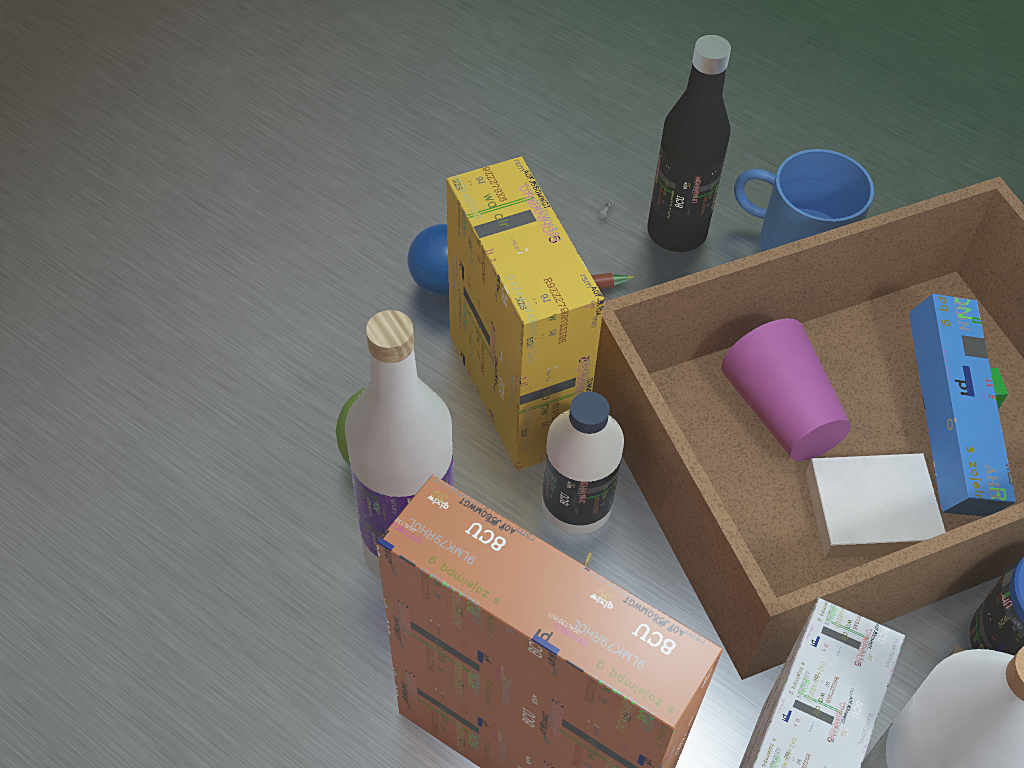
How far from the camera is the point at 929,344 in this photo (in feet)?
3.68

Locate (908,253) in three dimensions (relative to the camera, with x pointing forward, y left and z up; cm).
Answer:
(119.1, -36.4, 12.0)

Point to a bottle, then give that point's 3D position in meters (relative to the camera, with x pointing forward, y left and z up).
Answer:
(394, 432), at (0.887, 0.080, -0.033)

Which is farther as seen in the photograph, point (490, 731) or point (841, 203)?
point (841, 203)

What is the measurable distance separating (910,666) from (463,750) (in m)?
0.36

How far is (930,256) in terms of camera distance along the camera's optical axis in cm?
121.2

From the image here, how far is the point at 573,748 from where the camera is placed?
2.694 feet

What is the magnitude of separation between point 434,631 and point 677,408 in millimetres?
418

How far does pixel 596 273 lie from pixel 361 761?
513mm

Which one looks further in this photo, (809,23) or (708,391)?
(809,23)

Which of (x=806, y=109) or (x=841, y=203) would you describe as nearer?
(x=841, y=203)

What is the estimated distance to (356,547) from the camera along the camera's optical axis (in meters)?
1.08

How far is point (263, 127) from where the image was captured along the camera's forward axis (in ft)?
4.42

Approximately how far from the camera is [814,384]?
3.573 feet

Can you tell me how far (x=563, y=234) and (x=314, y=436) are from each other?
0.30 m

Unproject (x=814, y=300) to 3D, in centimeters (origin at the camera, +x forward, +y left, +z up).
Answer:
(119.2, -27.7, 7.7)

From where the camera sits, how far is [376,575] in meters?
1.06

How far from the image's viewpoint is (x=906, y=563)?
37.29 inches
